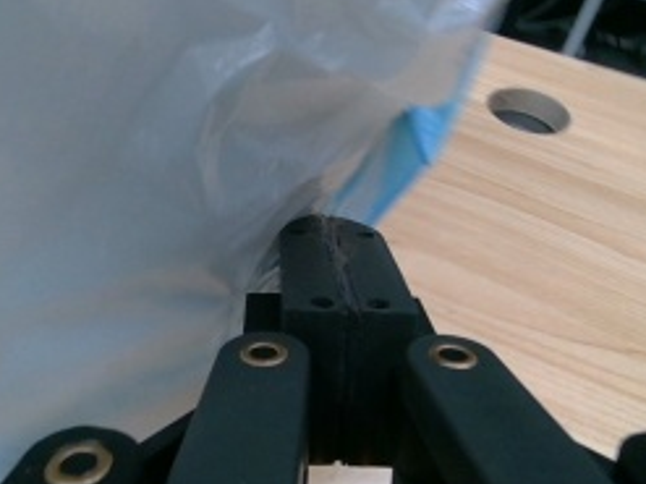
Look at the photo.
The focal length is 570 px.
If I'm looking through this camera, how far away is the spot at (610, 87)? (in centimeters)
39 centimeters
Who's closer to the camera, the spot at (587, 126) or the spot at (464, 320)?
the spot at (464, 320)
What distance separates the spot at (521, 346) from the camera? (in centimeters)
24 centimeters
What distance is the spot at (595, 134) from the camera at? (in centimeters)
35 centimeters
